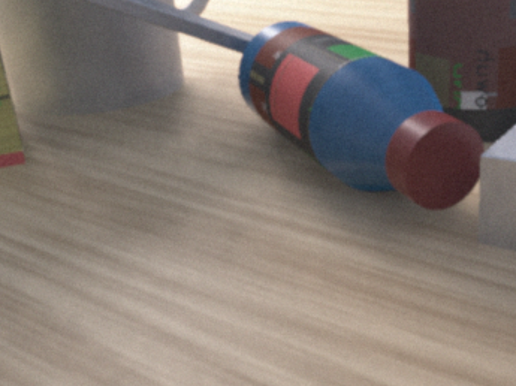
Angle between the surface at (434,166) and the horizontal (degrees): 90°
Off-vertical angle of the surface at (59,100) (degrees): 1°
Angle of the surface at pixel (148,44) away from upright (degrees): 1°
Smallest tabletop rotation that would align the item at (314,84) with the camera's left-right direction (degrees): 70°
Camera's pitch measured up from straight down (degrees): 66°
